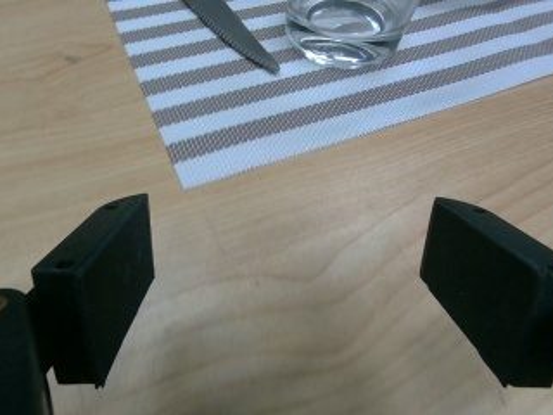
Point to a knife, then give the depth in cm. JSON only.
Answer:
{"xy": [234, 33], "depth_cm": 20.7}

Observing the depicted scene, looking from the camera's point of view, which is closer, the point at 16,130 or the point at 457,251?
the point at 457,251

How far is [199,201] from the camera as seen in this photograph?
0.148 metres

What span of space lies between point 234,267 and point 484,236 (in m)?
0.081

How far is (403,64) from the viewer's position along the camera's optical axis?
0.208 meters

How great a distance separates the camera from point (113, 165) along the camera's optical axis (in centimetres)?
15.4

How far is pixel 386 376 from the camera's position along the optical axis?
11.9 cm

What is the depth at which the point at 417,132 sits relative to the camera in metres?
0.179

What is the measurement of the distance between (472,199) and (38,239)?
172mm

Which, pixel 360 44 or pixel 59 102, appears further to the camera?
pixel 360 44

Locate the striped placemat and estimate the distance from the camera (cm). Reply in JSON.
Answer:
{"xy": [370, 95], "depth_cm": 19.1}

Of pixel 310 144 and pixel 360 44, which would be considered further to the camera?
pixel 360 44

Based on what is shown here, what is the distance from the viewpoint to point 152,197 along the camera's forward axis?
5.78 inches

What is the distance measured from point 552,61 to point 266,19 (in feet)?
0.536

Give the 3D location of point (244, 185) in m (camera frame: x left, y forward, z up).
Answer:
(0.013, 0.154, 0.009)

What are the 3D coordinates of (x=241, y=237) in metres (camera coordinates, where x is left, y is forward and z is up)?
(0.013, 0.141, -0.011)

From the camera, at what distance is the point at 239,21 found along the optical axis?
0.215m

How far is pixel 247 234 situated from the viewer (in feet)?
0.464

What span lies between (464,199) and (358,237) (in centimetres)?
5.1
